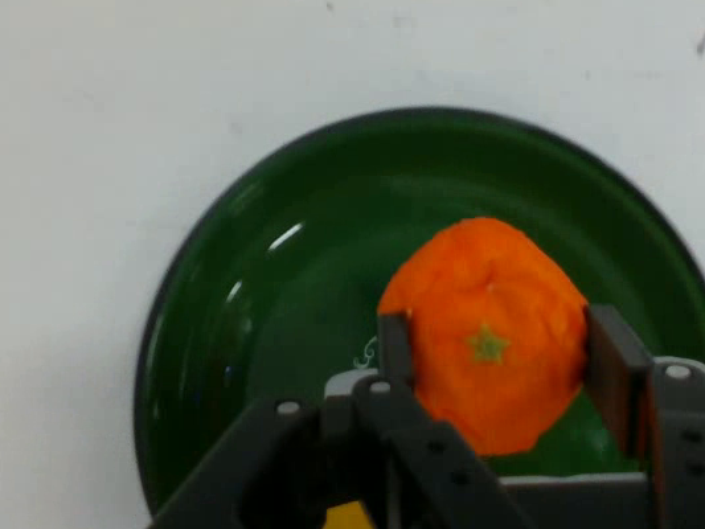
The distance from the camera to point x=225, y=122 exceeds that to point x=577, y=230 by 4.9cm.
In camera coordinates, the orange fruit at x=488, y=341 has a depth of 18.6cm.
Judging by eye, point x=117, y=62 is 38.3cm from the camera.
The distance from the camera to point x=471, y=173 is 33.2cm.
The range from the camera to point x=704, y=54 is 33.7cm.
In this image, the depth of point x=143, y=508 is roughly 34.5cm.
